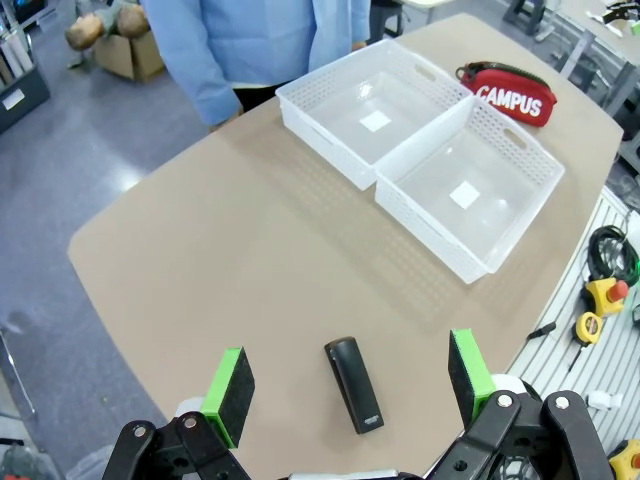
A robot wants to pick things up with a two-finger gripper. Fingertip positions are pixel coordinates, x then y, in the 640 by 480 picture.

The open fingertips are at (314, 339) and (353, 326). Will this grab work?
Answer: No

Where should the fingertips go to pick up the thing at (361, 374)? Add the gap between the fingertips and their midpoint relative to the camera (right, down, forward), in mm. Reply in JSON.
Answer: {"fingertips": [[332, 391], [372, 377]], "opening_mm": 53, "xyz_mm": [38, 168, 419]}

